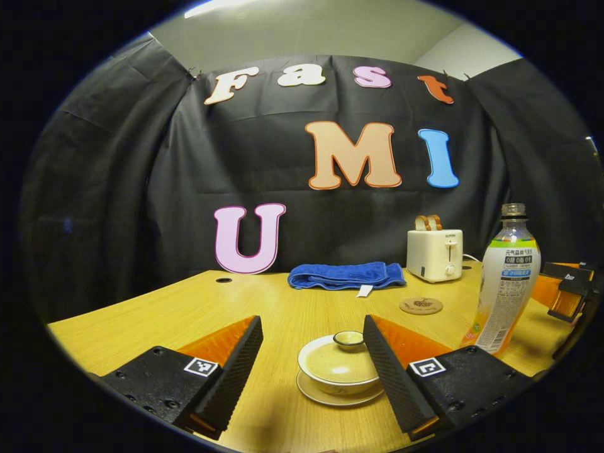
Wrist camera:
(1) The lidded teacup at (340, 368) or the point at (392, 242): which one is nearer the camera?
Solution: The lidded teacup at (340, 368).
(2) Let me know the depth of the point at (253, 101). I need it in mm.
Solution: 748 millimeters.
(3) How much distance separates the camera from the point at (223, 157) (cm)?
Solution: 76.1 centimeters.
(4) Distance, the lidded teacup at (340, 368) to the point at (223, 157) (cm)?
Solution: 86.8 centimeters.
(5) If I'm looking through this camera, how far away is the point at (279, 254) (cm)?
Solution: 72.5 centimeters.
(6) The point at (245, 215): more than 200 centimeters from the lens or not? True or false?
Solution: False.
